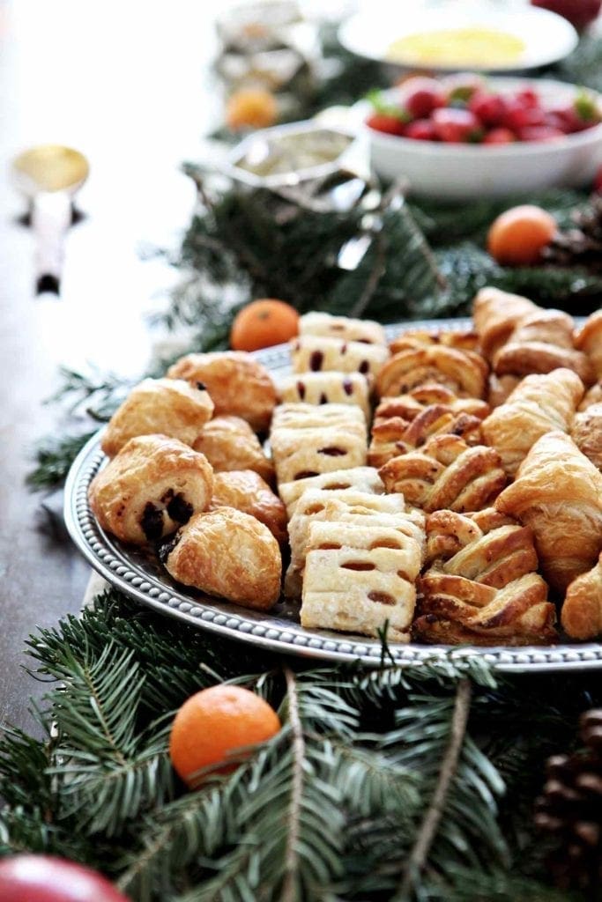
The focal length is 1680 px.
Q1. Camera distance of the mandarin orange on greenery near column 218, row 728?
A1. 67.8 cm

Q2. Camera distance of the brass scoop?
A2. 138.8 cm

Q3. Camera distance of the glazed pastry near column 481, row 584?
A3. 74.8 cm

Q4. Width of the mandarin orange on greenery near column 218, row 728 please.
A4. 4.4 cm

